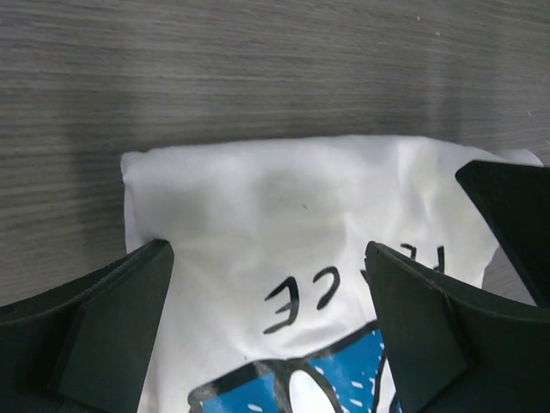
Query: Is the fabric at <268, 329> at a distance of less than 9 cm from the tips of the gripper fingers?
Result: Yes
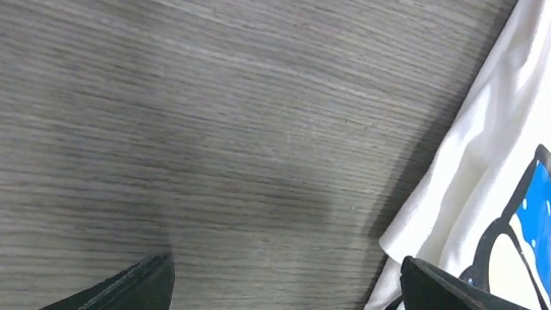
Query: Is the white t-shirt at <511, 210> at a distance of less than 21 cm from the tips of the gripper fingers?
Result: Yes
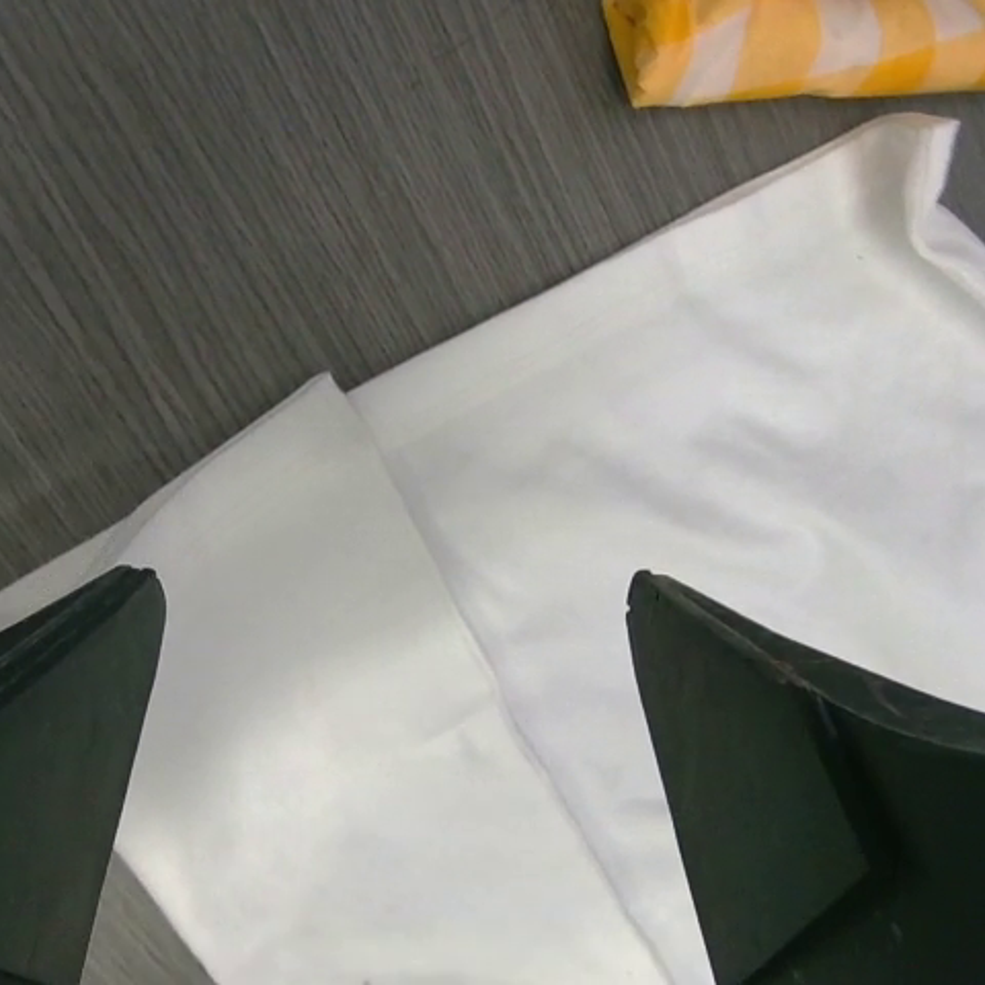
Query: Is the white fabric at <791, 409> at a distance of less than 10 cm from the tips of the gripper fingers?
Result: No
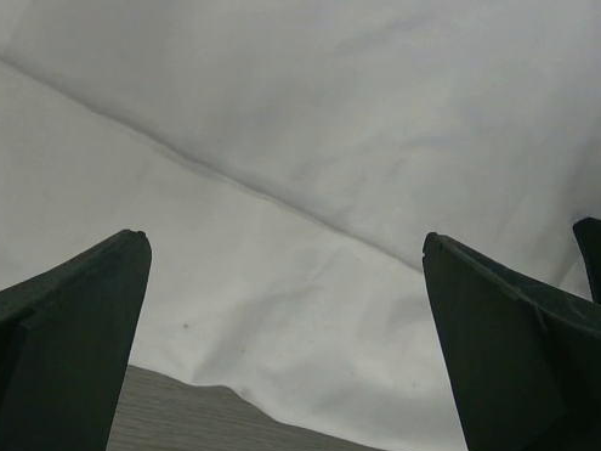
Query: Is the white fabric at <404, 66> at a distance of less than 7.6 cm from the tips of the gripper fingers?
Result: No
